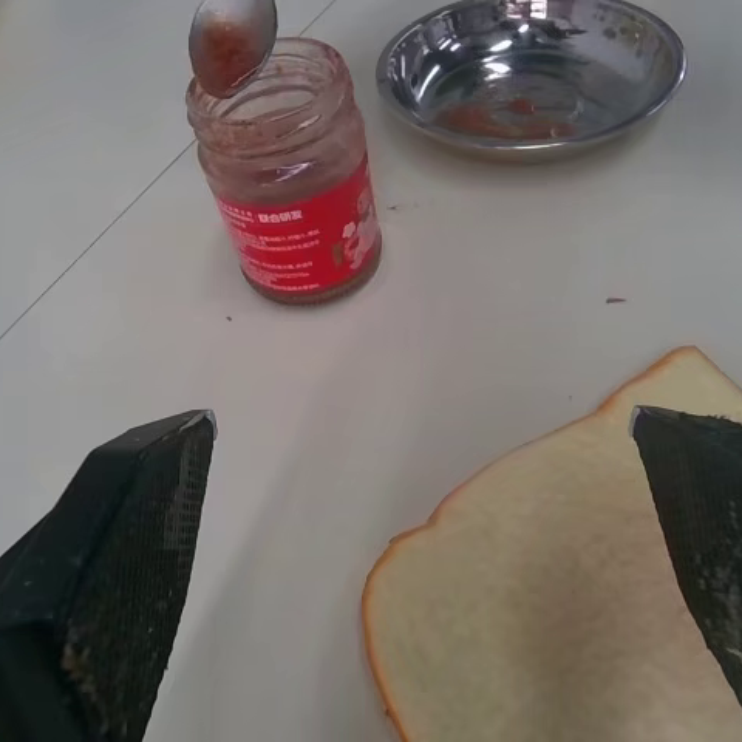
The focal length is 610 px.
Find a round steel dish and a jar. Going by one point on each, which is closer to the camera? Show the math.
Round steel dish: at (530, 81), depth ~ 31.0 cm
Jar: at (283, 146), depth ~ 19.0 cm
Comparison: 19.0 < 31.0
Closer to the camera: jar
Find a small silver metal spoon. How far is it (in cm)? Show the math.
Position in the image: (235, 31)
Edges: (189, 49), (271, 49)
Size in pixels = 271 - 189 = 82 px
Actual size ~ 2.4 cm
Distance from the camera = focal length * actual size / size in pixels = 610 * 2.4 / 82 = 17.9 cm
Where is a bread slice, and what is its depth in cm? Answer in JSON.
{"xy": [526, 617], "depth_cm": 16.2}
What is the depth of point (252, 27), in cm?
17.9
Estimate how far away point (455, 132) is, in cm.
27.5
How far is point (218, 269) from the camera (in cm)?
26.5
